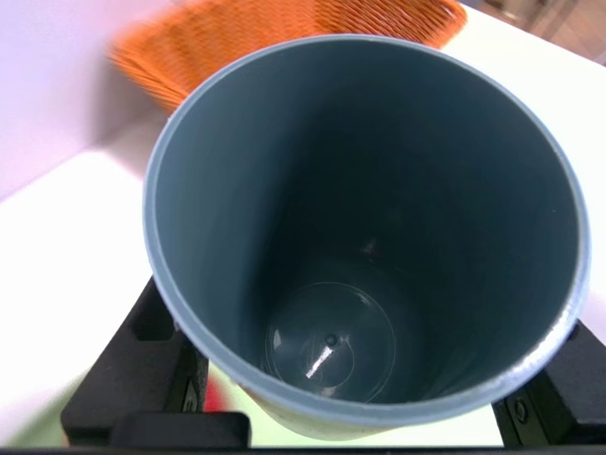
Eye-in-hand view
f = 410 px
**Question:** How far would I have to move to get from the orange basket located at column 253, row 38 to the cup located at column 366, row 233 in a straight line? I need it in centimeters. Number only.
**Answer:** 33.6

